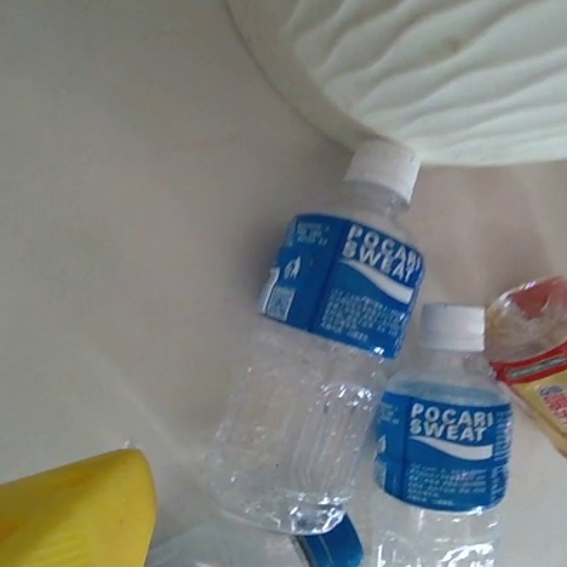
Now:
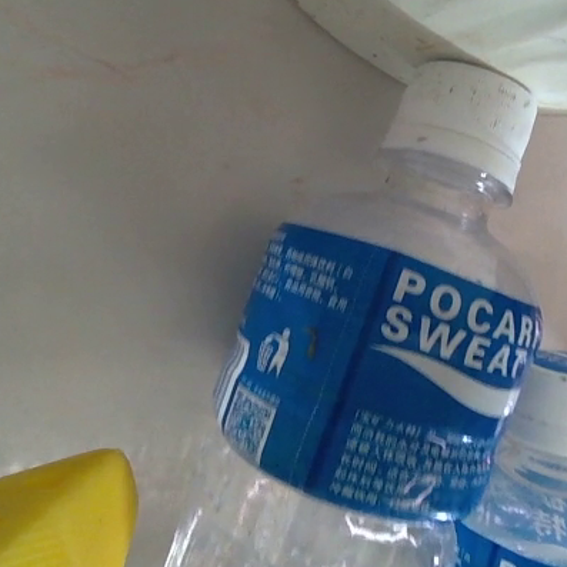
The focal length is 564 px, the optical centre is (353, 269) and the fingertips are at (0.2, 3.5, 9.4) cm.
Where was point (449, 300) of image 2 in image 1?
[373, 239]
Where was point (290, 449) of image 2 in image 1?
[301, 309]
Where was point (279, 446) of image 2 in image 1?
[296, 309]
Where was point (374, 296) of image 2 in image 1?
[339, 237]
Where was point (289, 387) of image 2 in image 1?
[300, 282]
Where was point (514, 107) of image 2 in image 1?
[406, 159]
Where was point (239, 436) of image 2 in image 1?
[275, 309]
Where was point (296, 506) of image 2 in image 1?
[303, 338]
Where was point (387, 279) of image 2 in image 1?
[344, 229]
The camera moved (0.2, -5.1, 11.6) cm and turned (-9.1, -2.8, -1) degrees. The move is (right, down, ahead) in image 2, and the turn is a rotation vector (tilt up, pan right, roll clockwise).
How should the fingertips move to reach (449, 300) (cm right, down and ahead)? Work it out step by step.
In image 1: (373, 239)
Lens distortion: small
With the camera's turn undone = (373, 239) rotated by (9.1, 2.8, 1) degrees = (403, 148)
Disparity in y = 148 − 300 = -152 px
Pixels from centre = 148 − 269 = -121 px
Depth = (focal length × move down − pixels from centre × move ahead) / disparity = (564 × (-5.1) − (-121) × 11.6) / (-152) = (-2876.4 − (-1403.6)) / (-152) = -1472.8 / (-152) = 9.7 cm
Right of the camera = (x − centre x) × depth / focal length = (449 − 353) × 9.7 / 564 = 1.7 cm
Down from the camera = (y − centre y) × depth / focal length = (300 − 269) × 9.7 / 564 = 0.5 cm
From the fingertips = (right, down, depth) − fingertips = (1.7, 0.5, 9.7) − (0.2, 3.5, 9.4) = (1.5, -3.0, 0.3) cm
Between the fingers? no
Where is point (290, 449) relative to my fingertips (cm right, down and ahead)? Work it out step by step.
In image 1: (301, 309)
Lens distortion: small
With the camera's turn undone = (301, 309) rotated by (9.1, 2.8, 1) degrees = (329, 219)
Disparity in y = 219 − 449 = -230 px
Pixels from centre = 219 − 269 = -50 px
Depth = (focal length × move down − pixels from centre × move ahead) / disparity = (564 × (-5.1) − (-50) × 11.6) / (-230) = (-2876.4 − (-580)) / (-230) = -2296.4 / (-230) = 10.0 cm
Right of the camera = (x − centre x) × depth / focal length = (290 − 353) × 10.0 / 564 = -1.1 cm
Down from the camera = (y − centre y) × depth / focal length = (449 − 269) × 10.0 / 564 = 3.2 cm
From the fingertips = (right, down, depth) − fingertips = (-1.1, 3.2, 10.0) − (0.2, 3.5, 9.4) = (-1.3, -0.3, 0.6) cm
Between the fingers? maybe
